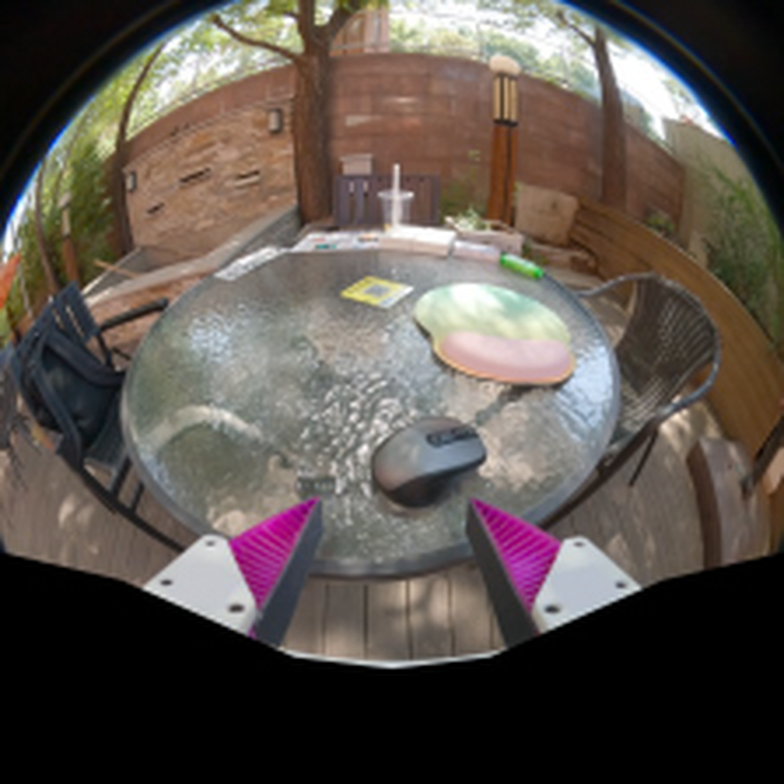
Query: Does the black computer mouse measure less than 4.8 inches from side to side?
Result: Yep
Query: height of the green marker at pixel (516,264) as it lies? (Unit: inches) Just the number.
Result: 0.7
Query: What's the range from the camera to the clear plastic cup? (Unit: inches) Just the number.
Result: 25.8
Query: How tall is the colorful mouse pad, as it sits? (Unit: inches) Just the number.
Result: 1.0
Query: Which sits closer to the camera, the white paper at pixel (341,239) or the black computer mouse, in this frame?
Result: black computer mouse
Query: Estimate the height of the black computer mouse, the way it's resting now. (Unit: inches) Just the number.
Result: 1.3
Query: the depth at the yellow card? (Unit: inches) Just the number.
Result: 18.4
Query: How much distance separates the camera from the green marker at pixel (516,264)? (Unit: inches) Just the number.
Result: 21.8
